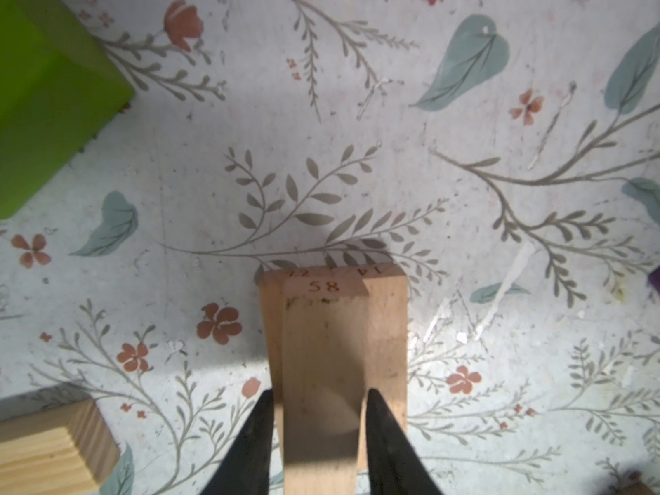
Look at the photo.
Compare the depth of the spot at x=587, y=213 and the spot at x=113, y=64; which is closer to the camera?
spot at x=113, y=64
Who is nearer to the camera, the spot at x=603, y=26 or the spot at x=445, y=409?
spot at x=603, y=26
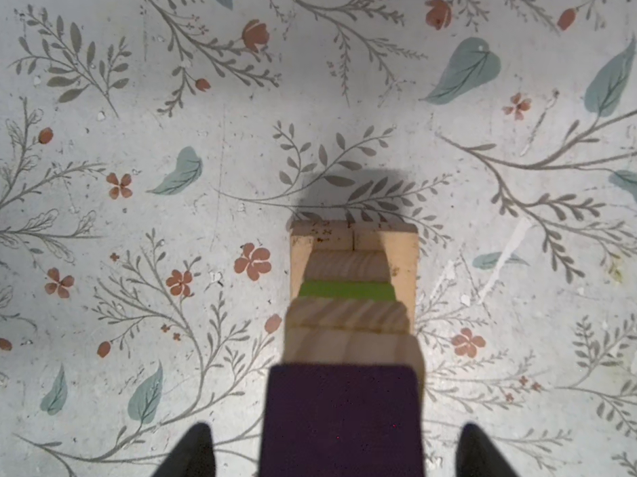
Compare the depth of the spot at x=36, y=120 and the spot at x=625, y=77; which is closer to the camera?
spot at x=625, y=77
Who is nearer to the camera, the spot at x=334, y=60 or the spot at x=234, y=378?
spot at x=334, y=60
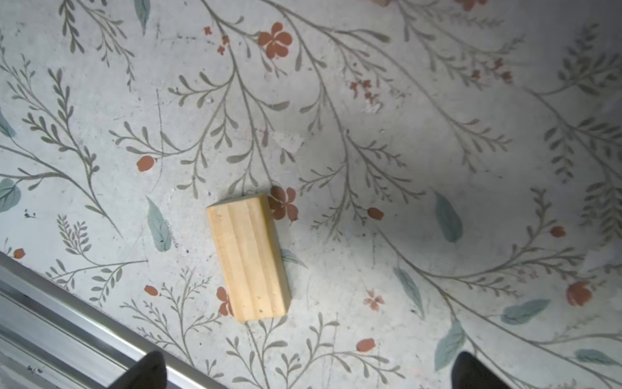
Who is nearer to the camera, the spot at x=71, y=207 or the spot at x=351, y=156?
spot at x=351, y=156
